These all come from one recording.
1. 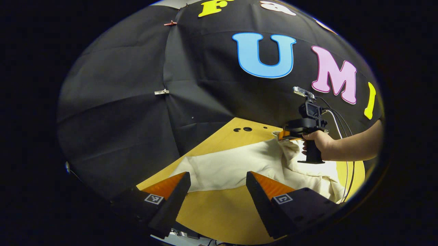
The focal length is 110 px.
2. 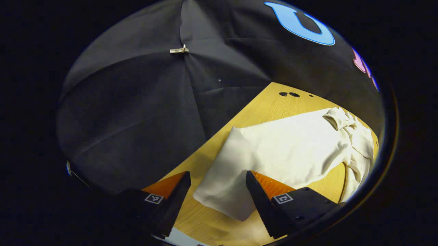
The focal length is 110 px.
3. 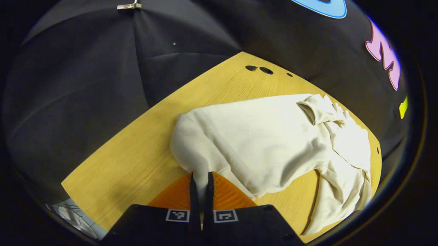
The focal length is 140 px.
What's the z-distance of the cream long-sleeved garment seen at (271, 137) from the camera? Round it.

The depth is 9 in.

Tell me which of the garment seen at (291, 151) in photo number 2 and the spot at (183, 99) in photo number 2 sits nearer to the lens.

That's the garment seen at (291, 151) in photo number 2.

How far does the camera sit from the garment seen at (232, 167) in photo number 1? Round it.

That's 14 in.

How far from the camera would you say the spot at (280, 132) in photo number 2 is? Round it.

I'd estimate 9 in.

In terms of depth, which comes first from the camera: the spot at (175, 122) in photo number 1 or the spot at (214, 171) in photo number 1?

The spot at (214, 171) in photo number 1, by the look of it.

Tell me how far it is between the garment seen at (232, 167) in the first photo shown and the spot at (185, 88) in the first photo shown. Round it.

24 in or so.

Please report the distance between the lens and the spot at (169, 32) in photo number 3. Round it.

It's roughly 15 in from the lens.

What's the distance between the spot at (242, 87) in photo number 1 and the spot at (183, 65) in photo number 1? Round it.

Straight line: 17 in.

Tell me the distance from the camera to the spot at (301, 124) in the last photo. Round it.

Looks like 10 in.

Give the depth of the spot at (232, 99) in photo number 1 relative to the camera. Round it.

26 in from the camera.

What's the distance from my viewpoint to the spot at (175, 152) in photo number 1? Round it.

29 in, roughly.

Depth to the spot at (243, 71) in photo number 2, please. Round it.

The depth is 19 in.

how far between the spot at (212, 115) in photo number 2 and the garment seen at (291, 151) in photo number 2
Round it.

Looks like 18 in.

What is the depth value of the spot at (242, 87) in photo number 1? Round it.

It's roughly 23 in from the lens.

